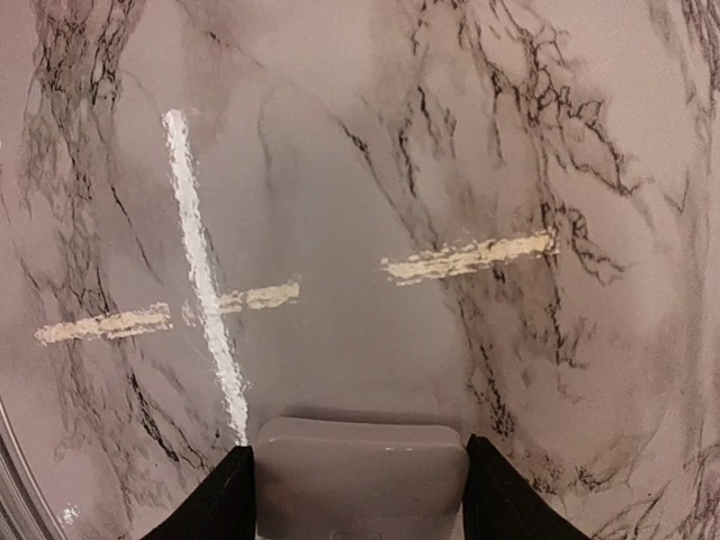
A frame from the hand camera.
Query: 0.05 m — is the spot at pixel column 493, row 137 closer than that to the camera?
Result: no
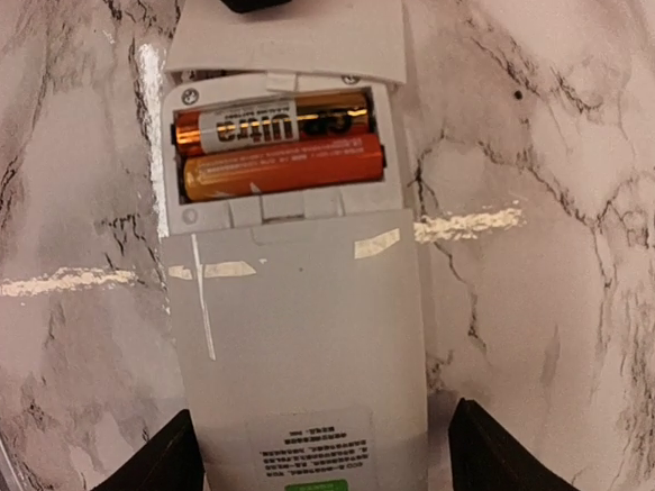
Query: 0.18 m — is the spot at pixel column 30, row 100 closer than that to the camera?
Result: yes
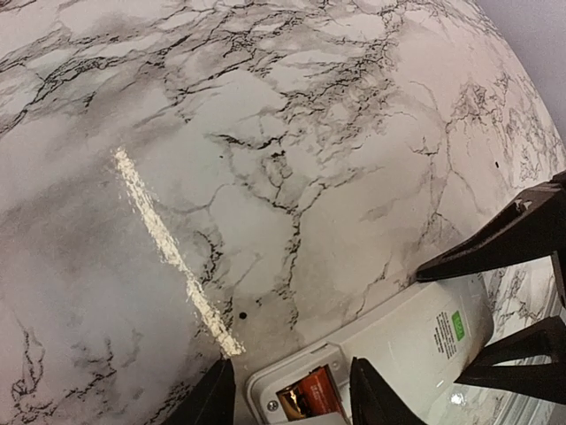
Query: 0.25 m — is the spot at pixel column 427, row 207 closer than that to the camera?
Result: yes
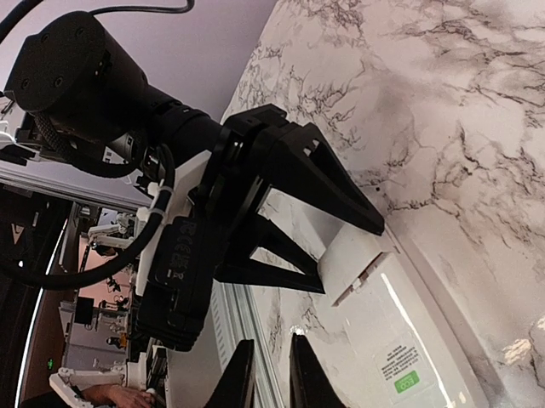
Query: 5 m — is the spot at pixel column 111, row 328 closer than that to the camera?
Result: yes
